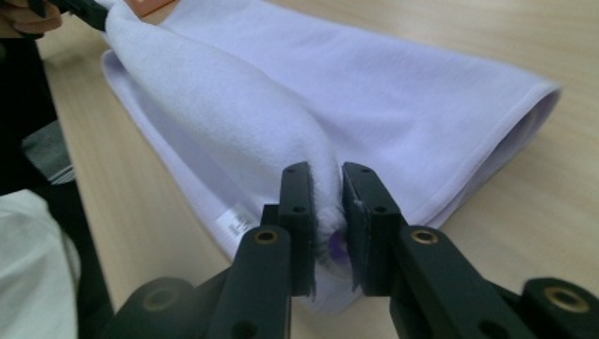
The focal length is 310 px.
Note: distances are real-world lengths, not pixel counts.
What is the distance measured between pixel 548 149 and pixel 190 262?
0.211 m

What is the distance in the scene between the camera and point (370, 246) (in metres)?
0.075

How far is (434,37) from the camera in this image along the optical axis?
25.3cm

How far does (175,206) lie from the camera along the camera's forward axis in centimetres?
20.3

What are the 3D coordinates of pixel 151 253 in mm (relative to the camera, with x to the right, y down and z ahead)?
(-89, 51, 184)

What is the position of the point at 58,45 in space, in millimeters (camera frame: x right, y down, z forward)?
(-344, -176, 436)

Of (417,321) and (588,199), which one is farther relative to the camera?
(588,199)

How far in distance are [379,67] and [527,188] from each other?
12.1 cm

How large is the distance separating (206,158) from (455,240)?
0.156 meters

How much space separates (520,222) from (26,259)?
334mm

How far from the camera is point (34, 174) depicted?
18.68 inches

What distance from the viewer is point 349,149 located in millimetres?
192

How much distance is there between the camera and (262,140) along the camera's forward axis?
128 mm

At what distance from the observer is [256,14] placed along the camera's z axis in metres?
0.311

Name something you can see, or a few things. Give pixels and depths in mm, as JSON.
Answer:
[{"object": "towel", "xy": [339, 91], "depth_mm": 219}, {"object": "small label", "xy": [233, 219], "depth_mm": 177}]

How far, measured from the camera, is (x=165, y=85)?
189 millimetres

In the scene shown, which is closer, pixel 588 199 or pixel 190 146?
pixel 588 199

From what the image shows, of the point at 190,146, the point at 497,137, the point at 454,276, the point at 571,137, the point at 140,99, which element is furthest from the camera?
the point at 140,99
